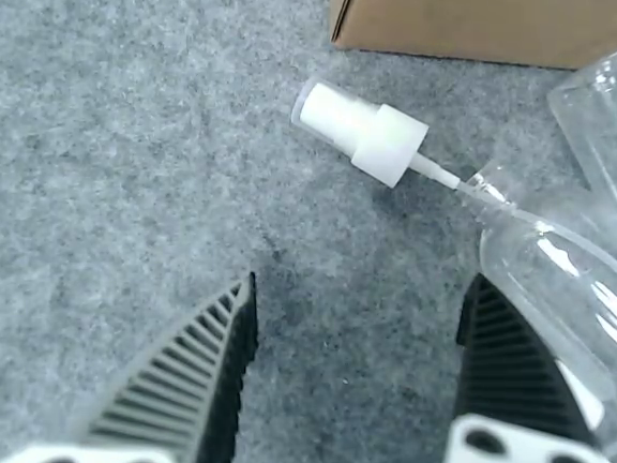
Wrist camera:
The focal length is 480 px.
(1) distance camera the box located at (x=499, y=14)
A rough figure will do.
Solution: ~0.14 metres.
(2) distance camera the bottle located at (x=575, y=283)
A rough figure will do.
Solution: ~0.15 metres.
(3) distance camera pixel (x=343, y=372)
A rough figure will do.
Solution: ~0.14 metres.
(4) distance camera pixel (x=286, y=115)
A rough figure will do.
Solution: ~0.15 metres.
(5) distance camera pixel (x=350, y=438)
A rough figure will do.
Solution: ~0.14 metres.
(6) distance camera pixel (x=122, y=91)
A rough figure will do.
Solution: ~0.15 metres.
